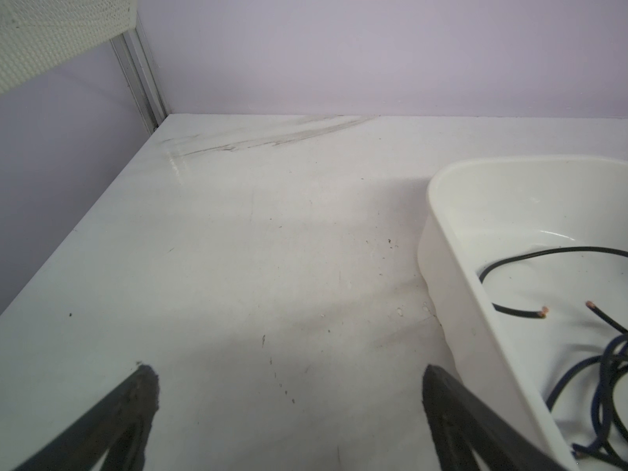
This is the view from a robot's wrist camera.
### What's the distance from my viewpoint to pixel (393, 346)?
Around 17.6 cm.

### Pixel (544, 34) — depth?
Around 34.1 cm.

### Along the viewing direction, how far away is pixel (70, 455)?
Around 5.6 cm.

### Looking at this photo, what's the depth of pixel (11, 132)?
Around 21.7 cm.

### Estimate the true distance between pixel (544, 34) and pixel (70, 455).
Around 51.5 cm.

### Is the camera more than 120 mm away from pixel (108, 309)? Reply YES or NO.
YES.

